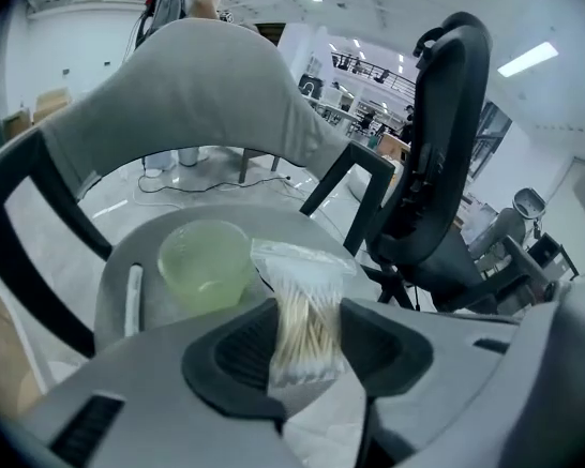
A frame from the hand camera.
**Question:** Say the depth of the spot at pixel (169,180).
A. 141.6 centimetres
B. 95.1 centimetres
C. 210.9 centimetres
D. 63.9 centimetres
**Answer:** B. 95.1 centimetres

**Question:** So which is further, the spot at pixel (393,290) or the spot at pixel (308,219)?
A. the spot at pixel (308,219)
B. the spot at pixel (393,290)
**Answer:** B. the spot at pixel (393,290)

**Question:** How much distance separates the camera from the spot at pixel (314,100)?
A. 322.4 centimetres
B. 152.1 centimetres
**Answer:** A. 322.4 centimetres

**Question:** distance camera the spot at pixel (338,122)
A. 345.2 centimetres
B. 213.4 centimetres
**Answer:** A. 345.2 centimetres

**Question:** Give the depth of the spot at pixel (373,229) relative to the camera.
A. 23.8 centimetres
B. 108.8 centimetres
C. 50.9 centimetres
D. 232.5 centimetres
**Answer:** C. 50.9 centimetres

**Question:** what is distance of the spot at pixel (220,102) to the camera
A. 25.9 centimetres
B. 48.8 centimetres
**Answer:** A. 25.9 centimetres

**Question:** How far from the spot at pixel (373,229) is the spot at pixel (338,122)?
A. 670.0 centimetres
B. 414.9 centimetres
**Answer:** B. 414.9 centimetres

